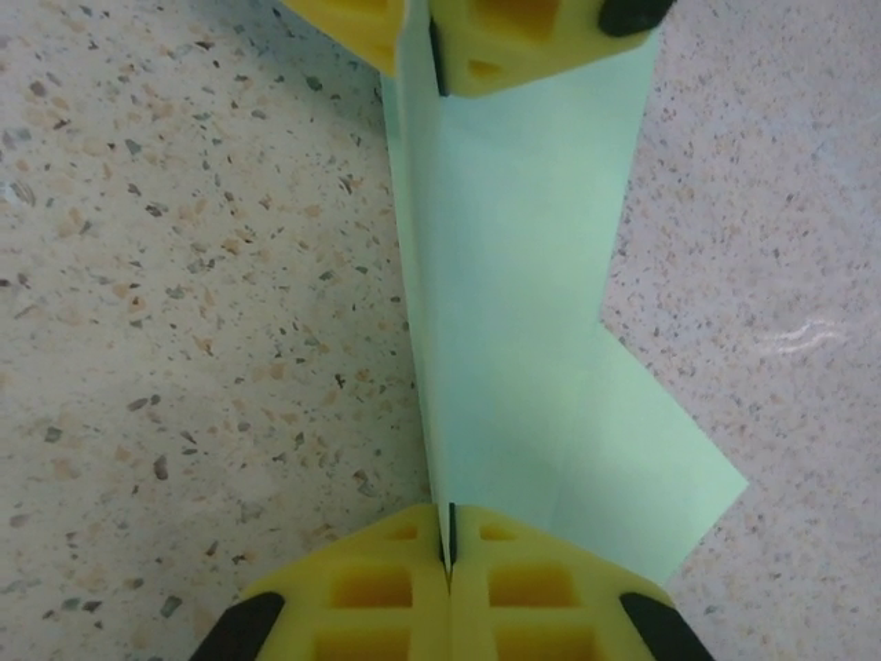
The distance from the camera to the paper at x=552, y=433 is 137 millimeters.
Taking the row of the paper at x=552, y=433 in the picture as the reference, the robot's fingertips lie below it.
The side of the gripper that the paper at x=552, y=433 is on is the right.
